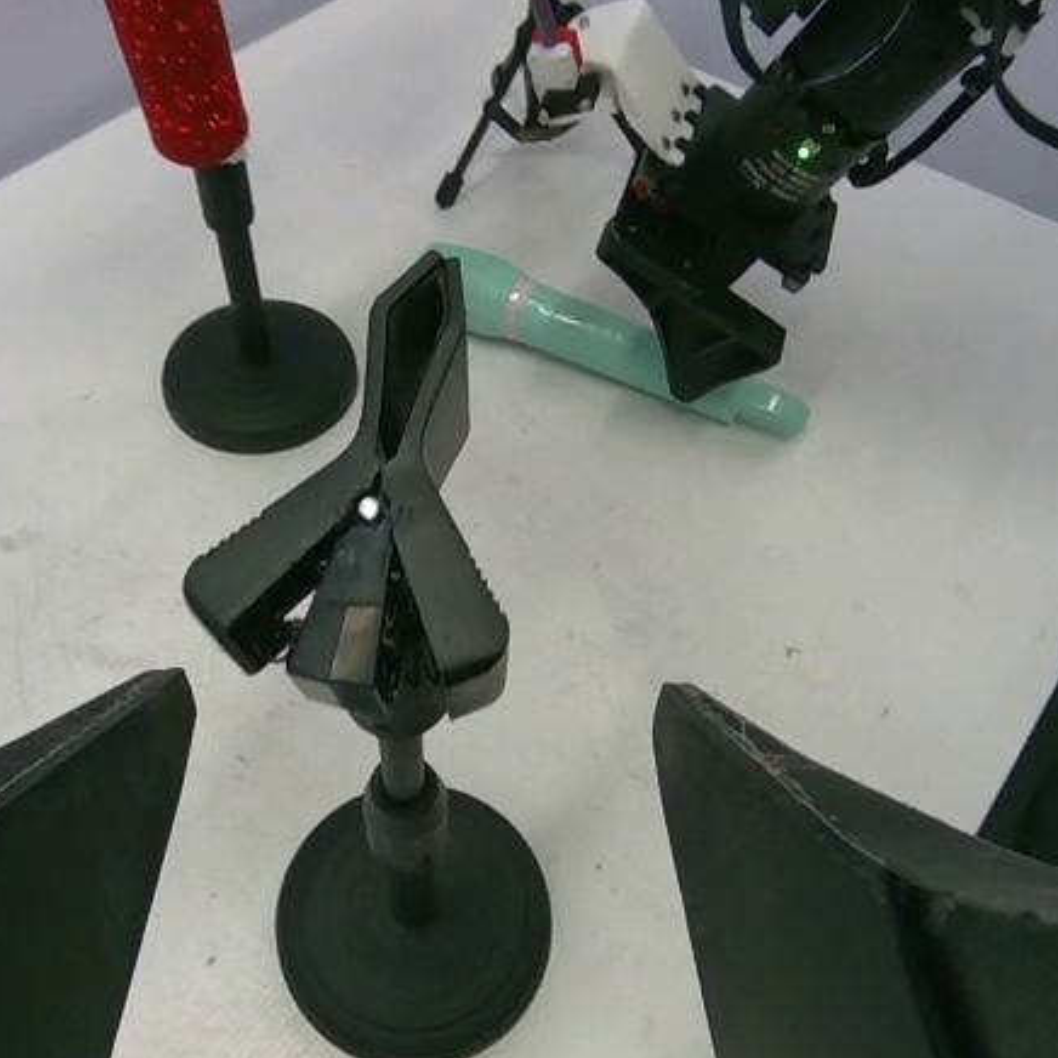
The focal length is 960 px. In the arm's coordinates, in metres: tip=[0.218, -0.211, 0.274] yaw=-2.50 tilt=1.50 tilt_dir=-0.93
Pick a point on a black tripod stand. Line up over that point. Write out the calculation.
Black tripod stand: pixel (413, 916)
Spot straight below the gripper: (416, 698)
Offset right in the image ≈ -0.006 m
Offset up in the image ≈ 0.032 m, ignoring height (the point only appears below the landing spot because of the viewpoint)
Image right, in the arm's axes = (cos(yaw), sin(yaw)) = (cos(-2.50), sin(-2.50)) = (-0.801, -0.598)
Image up, in the arm's axes = (-sin(yaw), cos(yaw)) = (0.598, -0.801)
Move = offset right × image right + offset up × image up = -0.006 × (-0.801, -0.598) + 0.032 × (0.598, -0.801) = (0.024, -0.022) m
Goal = tip + move = (0.218, -0.211) + (0.024, -0.022) = (0.242, -0.233) m
Distance to move = √(0.024² + (-0.022)²) = 0.033 m
Already lined up (within 0.02 m)? 0.033 ≥ 0.02, so no
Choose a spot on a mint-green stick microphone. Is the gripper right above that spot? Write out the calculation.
Mint-green stick microphone: pixel (515, 309)
Spot straight below the gripper: (416, 698)
Offset right in the image ≈ 0.039 m
Offset up in the image ≈ 0.363 m
Image right, in the arm's axes = (cos(yaw), sin(yaw)) = (cos(-2.50), sin(-2.50)) = (-0.801, -0.598)
Image up, in the arm's axes = (-sin(yaw), cos(yaw)) = (0.598, -0.801)
Move = offset right × image right + offset up × image up = 0.039 × (-0.801, -0.598) + 0.363 × (0.598, -0.801) = (0.186, -0.314) m
Goal = tip + move = (0.218, -0.211) + (0.186, -0.314) = (0.404, -0.525) m
Distance to move = √(0.186² + (-0.314)²) = 0.365 m
Lined up (within 0.02 m)? 0.365 ≥ 0.02, so no
